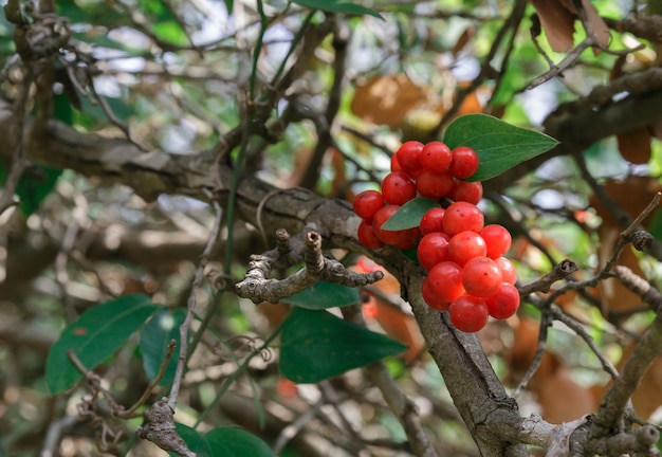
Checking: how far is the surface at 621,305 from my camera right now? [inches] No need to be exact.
13 in.
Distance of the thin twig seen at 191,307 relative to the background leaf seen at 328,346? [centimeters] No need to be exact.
4 cm.
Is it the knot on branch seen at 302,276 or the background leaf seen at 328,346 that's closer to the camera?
The knot on branch.
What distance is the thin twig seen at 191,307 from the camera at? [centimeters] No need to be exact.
24 cm.
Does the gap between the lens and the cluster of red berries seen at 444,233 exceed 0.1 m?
Yes.
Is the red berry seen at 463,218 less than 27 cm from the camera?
Yes.
